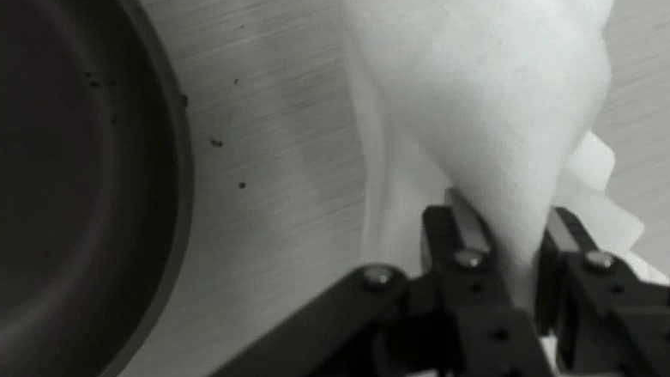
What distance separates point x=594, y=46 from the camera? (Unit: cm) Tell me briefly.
Somewhere near 15 cm.
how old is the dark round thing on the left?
can't tell from the photo
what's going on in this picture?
a black gripper is holding a crumpled white cloth or tissue over a light grey surface with a few dark crumbs on it, next to a dark round dish or pan.
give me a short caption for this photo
a robot gripper pinches a white cloth or tissue above a pale surface.
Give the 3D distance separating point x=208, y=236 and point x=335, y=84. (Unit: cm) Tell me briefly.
Estimated: 11 cm.
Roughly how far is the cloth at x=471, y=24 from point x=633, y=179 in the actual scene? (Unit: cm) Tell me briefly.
roughly 31 cm
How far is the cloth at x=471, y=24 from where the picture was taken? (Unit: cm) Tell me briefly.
Approximately 14 cm.
